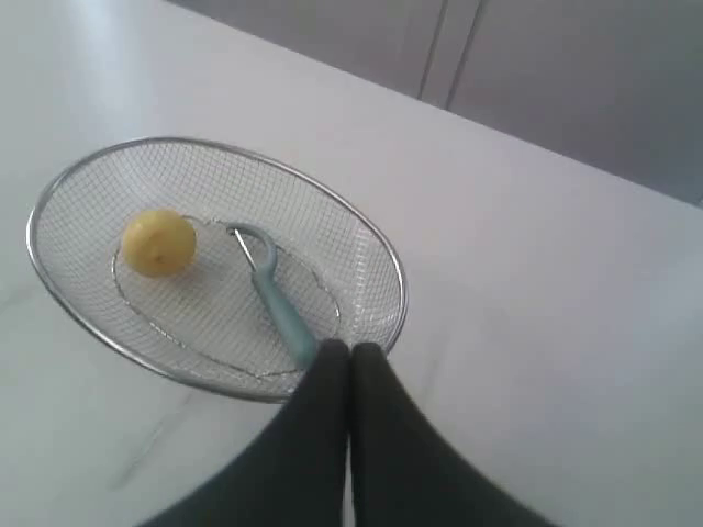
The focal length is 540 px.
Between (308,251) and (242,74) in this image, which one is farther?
(242,74)

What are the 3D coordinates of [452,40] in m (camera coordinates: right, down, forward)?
(0.202, -0.398, 1.082)

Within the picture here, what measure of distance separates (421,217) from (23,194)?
1.297 feet

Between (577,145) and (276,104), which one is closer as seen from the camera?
(276,104)

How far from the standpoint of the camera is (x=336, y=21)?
1.16 metres

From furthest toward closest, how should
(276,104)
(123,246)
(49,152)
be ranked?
(276,104)
(49,152)
(123,246)

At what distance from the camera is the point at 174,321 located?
45.6 centimetres

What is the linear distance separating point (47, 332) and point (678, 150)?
1.09 metres

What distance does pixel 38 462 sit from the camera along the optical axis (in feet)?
1.25

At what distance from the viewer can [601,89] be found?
1028mm

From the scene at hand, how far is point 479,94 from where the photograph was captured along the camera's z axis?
3.726ft

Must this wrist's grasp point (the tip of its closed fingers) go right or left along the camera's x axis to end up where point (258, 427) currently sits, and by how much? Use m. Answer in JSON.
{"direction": "left", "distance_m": 0.069}

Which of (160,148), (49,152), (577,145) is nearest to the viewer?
(160,148)

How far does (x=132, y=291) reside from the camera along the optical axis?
46.8 cm

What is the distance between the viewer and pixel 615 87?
101.4 centimetres

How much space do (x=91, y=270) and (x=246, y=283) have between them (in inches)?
5.11

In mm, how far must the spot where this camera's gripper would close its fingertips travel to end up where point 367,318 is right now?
337

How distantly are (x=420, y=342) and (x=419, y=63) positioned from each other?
0.81 meters

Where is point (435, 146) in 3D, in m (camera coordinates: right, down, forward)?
(0.103, -0.113, 0.654)

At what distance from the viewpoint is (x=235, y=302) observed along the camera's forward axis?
18.77 inches

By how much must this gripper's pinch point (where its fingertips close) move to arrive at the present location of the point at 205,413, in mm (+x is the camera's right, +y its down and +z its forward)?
(-110, 101, 296)

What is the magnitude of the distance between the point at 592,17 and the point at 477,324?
2.340 ft

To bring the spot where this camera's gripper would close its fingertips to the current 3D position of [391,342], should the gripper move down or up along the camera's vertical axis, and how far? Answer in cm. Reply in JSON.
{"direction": "down", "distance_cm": 4.3}

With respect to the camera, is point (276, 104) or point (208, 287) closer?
point (208, 287)

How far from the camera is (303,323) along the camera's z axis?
44.9 cm

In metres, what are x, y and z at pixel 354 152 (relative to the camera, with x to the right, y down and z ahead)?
(0.004, -0.103, 0.630)

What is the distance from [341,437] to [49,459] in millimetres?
385
